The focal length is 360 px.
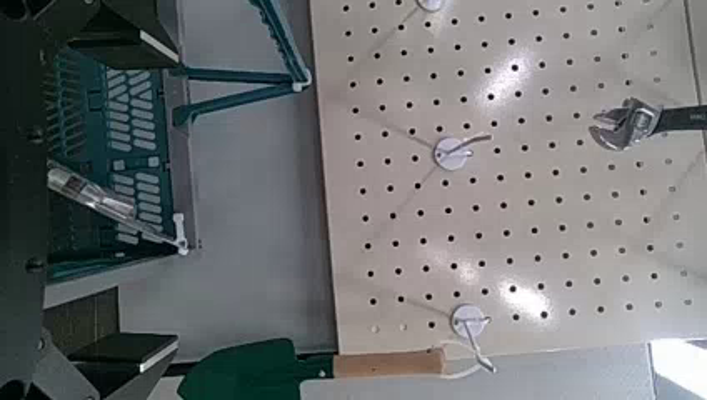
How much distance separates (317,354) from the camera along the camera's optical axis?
406 mm

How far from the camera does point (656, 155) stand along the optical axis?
372mm

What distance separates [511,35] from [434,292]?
28.6cm

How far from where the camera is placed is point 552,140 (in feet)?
1.24

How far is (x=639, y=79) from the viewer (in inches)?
14.82

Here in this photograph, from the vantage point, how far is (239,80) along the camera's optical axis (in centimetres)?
31.8

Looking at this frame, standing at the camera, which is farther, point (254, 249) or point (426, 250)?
point (254, 249)

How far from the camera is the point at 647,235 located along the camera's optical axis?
36.9 centimetres

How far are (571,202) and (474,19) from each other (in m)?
0.22

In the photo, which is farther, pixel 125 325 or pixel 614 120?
pixel 125 325

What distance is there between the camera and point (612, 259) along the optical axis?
369mm

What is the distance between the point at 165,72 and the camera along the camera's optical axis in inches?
12.47

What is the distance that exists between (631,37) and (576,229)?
0.21m

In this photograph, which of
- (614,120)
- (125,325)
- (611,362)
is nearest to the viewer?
(614,120)

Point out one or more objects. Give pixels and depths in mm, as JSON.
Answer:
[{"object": "crate", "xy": [102, 159], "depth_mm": 320}]

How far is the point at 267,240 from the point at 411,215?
16.6 centimetres

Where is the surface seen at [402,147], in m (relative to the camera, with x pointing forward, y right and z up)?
(0.384, 0.050, 0.058)

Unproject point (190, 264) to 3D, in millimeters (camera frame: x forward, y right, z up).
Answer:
(419, -191, -72)
